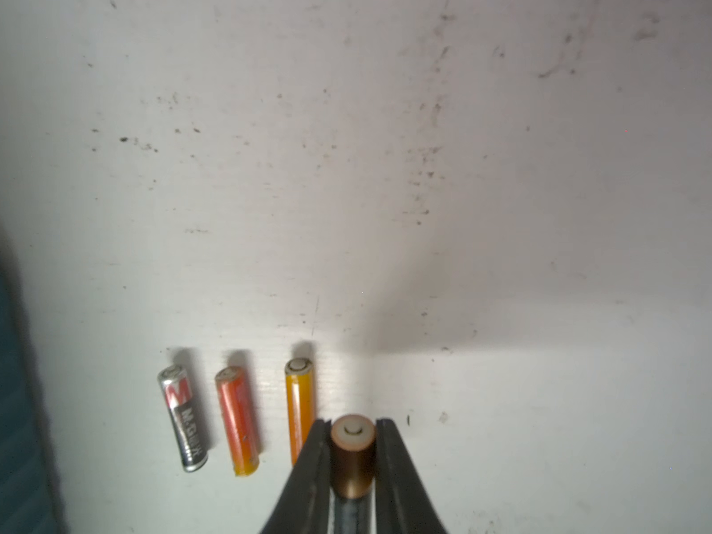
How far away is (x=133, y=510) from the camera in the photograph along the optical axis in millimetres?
140

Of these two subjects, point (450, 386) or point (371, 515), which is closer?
point (371, 515)

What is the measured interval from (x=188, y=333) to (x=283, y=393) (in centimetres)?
4.4

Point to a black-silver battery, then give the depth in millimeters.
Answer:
[184,416], 116 millimeters

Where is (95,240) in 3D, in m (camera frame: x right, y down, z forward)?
(-0.097, -0.009, 0.107)

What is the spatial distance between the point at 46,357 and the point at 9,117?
0.283 ft

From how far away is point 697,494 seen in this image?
5.11 inches

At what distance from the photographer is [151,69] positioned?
3.70 inches

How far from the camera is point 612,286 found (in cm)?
10.9

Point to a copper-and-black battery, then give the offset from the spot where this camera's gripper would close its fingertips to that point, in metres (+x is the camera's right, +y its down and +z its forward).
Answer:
(352, 458), offset (0.002, -0.003, -0.016)

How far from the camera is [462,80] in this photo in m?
0.095

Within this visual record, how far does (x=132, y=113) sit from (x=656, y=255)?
18.3cm

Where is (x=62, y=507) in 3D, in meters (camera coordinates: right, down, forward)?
(-0.142, 0.108, 0.139)

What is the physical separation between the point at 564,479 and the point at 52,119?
0.233m

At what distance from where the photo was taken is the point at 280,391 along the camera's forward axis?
0.122m

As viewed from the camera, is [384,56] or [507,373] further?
[507,373]

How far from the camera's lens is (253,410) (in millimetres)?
125

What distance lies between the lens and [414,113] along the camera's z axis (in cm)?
9.7
